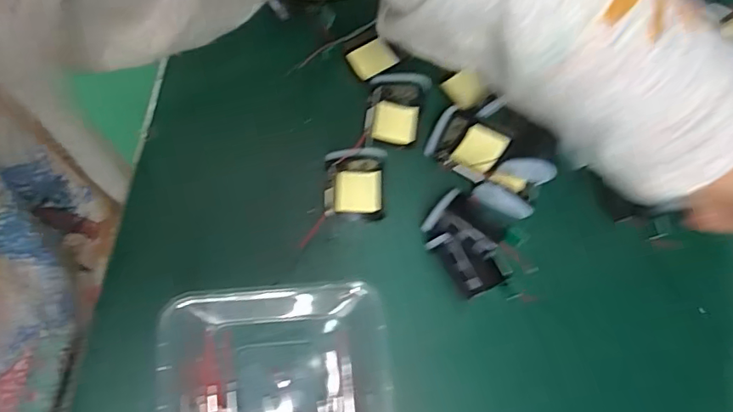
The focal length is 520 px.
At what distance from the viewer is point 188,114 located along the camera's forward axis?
0.34m

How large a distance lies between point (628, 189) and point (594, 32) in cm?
9.6

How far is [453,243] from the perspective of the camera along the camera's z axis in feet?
1.02

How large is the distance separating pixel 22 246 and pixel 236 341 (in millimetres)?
127

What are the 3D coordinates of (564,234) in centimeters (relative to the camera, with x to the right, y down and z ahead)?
(12.3, 1.8, 34.4)

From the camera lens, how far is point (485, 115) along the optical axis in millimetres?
338

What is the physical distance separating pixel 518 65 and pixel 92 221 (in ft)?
0.81

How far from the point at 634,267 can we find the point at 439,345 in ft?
0.43

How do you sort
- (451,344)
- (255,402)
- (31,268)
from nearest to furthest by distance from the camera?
(31,268) → (255,402) → (451,344)

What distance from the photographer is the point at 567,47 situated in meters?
0.23

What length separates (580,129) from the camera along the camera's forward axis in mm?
272

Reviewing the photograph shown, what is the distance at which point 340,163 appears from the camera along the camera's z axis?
32.1 cm

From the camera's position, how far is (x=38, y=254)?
0.23m

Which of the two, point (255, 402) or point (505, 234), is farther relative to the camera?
point (505, 234)

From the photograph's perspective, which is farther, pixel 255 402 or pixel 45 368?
pixel 255 402

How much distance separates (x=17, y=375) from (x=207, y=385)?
0.323ft

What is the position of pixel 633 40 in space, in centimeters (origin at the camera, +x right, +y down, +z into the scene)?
(10.8, -6.8, 22.8)

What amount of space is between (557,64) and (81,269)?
283mm

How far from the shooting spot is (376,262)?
0.33 m

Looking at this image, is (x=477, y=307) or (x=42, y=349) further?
(x=477, y=307)

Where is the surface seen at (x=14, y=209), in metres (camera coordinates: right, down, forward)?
(-0.151, 0.002, 0.210)

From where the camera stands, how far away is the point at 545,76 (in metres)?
0.25

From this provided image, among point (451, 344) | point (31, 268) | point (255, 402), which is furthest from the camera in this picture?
point (451, 344)
